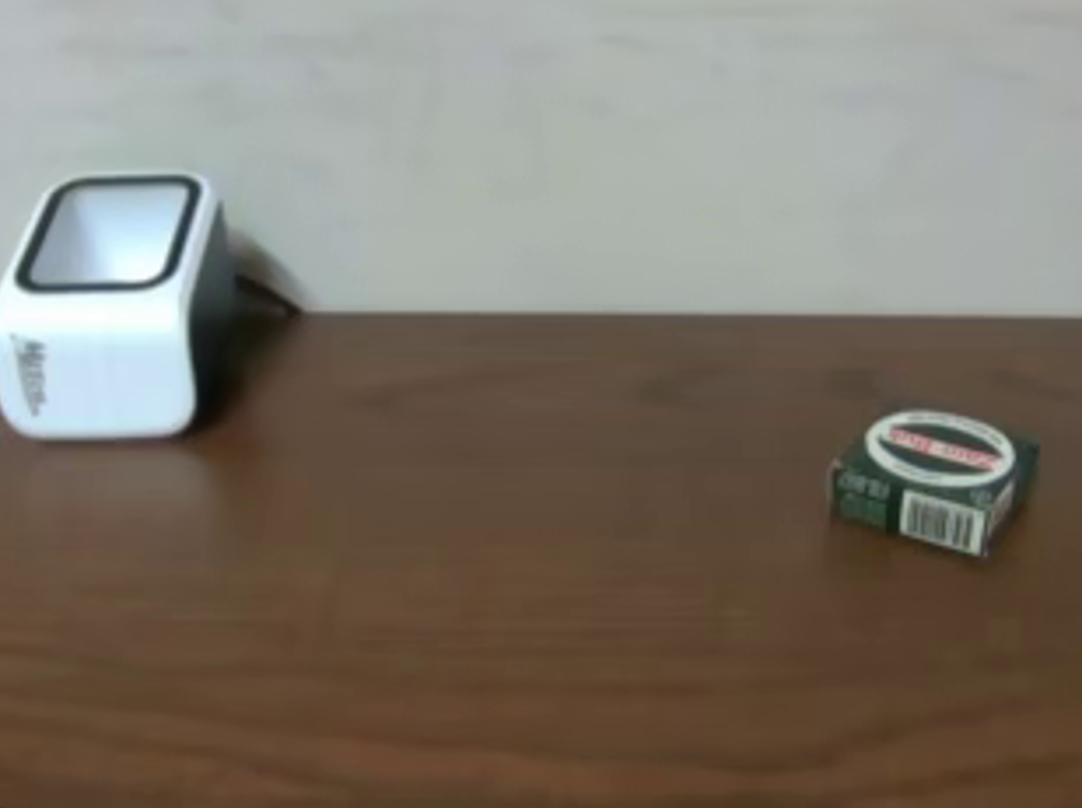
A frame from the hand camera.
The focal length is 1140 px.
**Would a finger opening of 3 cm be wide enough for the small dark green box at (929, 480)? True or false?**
false

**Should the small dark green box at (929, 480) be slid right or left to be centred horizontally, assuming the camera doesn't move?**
left

